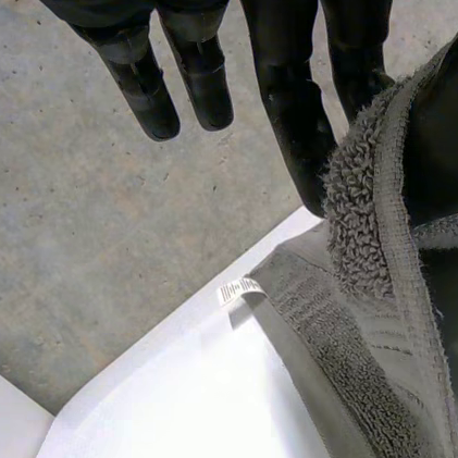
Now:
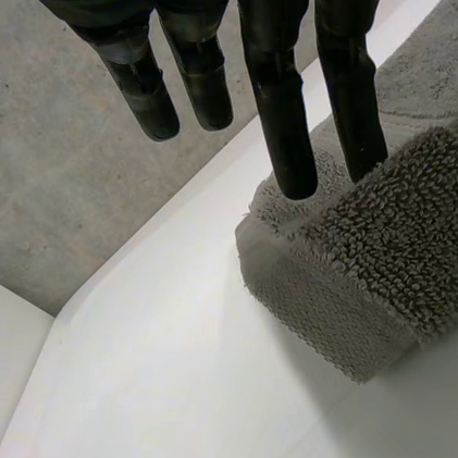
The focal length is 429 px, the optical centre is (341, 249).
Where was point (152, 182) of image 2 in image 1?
[172, 282]
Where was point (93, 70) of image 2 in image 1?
[132, 179]
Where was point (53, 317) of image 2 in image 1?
[53, 415]
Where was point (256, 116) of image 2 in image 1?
[278, 226]
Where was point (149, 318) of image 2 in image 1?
[163, 452]
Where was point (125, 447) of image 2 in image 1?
out of view
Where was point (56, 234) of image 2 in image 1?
[70, 329]
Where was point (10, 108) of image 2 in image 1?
[51, 210]
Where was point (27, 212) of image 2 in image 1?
[47, 307]
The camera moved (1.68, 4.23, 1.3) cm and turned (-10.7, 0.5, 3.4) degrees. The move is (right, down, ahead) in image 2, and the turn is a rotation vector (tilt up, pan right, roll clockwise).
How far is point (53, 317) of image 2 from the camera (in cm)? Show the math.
Same point in image 1: (53, 415)
Lens distortion: small
Corrected for the turn = (53, 415) rotated by (10.7, -0.5, -3.4) degrees = (71, 345)
Shift in y = 345 - 317 = 28 px
Pixels from centre = 345 - 249 = 96 px
Depth = (focal length * move down - pixels from centre * move ahead) / shift = (429 * 4.23 - 96 * 1.3) / 28 = (1814.67 - 124.8) / 28 = 1689.87 / 28 = 60.4 cm
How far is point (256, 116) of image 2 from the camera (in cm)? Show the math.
Same point in image 1: (278, 226)
Lens distortion: small
Corrected for the turn = (278, 226) rotated by (10.7, -0.5, -3.4) degrees = (269, 148)
Shift in y = 148 - 116 = 32 px
Pixels from centre = 148 - 249 = -101 px
Depth = (focal length * move down - pixels from centre * move ahead) / shift = (429 * 4.23 - (-101) * 1.3) / 32 = (1814.67 - (-131.3)) / 32 = 1945.97 / 32 = 60.8 cm
